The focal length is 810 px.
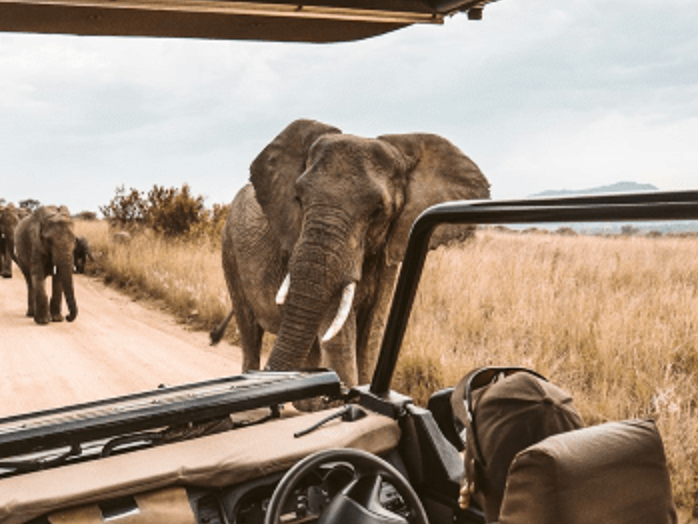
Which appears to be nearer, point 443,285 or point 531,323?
point 531,323

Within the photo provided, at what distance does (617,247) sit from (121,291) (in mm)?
10166

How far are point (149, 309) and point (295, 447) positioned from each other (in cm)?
1181

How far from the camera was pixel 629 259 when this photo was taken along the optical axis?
14.0m

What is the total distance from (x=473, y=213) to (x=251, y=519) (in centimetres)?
124

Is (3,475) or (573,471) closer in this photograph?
(573,471)

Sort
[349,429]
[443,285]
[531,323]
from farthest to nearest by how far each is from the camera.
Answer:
[443,285], [531,323], [349,429]

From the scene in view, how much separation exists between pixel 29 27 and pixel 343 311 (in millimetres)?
3507

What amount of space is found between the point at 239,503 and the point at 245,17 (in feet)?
6.96

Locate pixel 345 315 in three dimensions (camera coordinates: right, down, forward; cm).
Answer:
(-5, 40, 645)

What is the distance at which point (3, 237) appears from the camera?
20.4 metres

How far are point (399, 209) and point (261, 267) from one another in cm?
175

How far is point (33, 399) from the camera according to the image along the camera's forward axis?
24.6 ft

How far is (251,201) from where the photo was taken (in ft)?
28.5

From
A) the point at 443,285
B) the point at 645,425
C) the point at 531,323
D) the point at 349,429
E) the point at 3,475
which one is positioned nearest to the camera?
the point at 645,425

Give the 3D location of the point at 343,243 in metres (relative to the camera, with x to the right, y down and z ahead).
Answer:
(-0.06, -0.16, 6.38)

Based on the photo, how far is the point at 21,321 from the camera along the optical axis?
12994 mm

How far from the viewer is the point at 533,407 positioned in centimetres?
183

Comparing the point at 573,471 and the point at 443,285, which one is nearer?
the point at 573,471

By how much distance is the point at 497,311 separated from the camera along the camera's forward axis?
9.61 meters

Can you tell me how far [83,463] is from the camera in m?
2.57

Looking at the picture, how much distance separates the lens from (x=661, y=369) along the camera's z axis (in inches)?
284

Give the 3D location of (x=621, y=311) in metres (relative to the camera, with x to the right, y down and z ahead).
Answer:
(2.86, 0.49, 8.91)
